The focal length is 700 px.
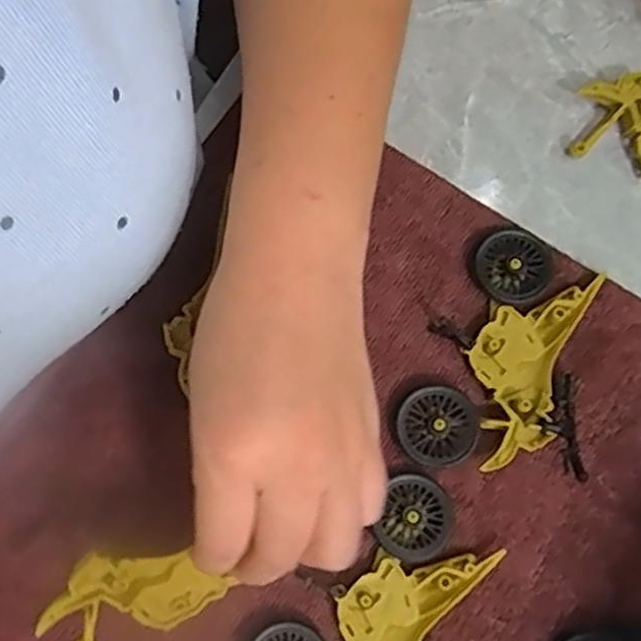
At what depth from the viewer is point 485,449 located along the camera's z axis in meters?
0.341

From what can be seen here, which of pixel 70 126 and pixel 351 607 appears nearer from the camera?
pixel 70 126

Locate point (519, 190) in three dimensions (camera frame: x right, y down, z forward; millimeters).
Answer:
(101, -68, 372)

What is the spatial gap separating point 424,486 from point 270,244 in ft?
0.473

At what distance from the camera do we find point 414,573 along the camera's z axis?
321 millimetres

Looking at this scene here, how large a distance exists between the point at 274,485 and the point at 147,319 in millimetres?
123

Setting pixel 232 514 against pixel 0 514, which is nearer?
pixel 232 514

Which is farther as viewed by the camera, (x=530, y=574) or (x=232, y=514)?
(x=530, y=574)

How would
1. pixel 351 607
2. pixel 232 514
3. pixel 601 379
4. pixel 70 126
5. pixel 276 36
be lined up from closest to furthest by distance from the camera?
pixel 70 126 → pixel 232 514 → pixel 276 36 → pixel 351 607 → pixel 601 379

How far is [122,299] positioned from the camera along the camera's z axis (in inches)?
11.19

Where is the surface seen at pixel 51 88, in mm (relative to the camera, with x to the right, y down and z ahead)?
(-83, -72, 206)

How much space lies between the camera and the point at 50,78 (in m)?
0.204

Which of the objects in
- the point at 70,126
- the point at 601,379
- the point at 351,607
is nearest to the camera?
the point at 70,126

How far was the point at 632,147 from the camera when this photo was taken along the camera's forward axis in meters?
0.377

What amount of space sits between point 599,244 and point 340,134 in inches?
6.76

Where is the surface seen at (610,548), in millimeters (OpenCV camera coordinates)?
(130, 103, 338)

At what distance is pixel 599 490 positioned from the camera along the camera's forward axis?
0.343 meters

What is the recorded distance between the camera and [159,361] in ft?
1.059

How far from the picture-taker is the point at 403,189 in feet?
1.168

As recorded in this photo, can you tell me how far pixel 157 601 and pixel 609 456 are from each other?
0.709 feet

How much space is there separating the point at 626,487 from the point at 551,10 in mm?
253

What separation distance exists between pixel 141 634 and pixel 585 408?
0.229 metres

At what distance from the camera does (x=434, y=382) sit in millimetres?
339
